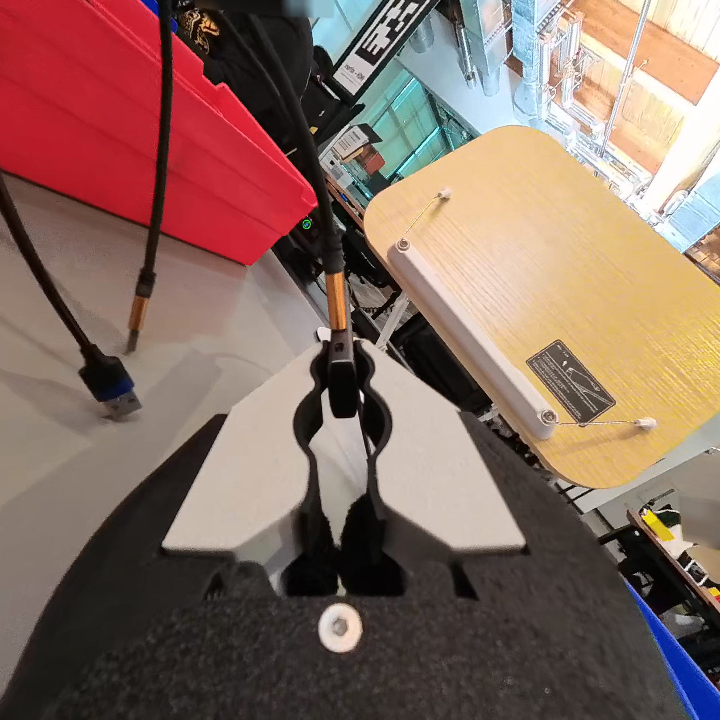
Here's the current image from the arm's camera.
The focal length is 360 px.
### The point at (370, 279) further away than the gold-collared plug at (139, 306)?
Yes

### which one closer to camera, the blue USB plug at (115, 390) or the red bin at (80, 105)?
The blue USB plug

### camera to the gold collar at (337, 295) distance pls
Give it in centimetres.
13.4 centimetres

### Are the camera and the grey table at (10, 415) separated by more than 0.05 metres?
Yes

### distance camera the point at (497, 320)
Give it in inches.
13.1 inches

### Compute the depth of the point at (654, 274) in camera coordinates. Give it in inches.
13.8 inches

